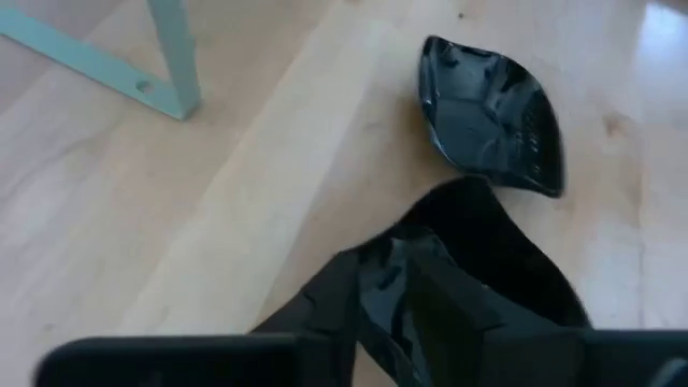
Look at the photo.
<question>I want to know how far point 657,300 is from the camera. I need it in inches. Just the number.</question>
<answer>7.7</answer>
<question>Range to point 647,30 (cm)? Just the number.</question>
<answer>29.6</answer>
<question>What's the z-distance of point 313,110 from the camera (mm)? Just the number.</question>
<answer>191</answer>
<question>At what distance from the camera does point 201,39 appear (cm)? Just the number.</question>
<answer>19.2</answer>
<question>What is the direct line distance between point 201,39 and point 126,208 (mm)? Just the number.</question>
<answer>102</answer>
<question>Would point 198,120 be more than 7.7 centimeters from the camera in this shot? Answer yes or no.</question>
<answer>yes</answer>
